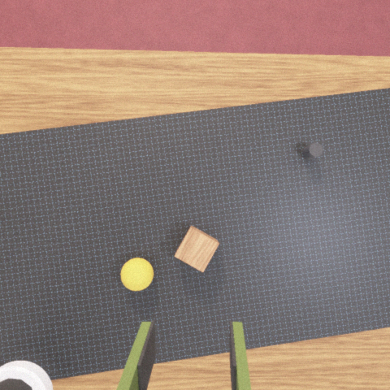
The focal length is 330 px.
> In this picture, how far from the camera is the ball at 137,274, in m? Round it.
It's about 0.43 m away.
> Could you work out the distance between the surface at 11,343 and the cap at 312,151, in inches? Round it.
Around 19 in, point to point.
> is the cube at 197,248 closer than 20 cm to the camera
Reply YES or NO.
NO
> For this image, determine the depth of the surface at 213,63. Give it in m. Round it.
Approximately 0.48 m.
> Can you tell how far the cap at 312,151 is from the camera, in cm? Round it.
Estimated at 44 cm.
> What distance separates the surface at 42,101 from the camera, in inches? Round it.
Around 19 in.
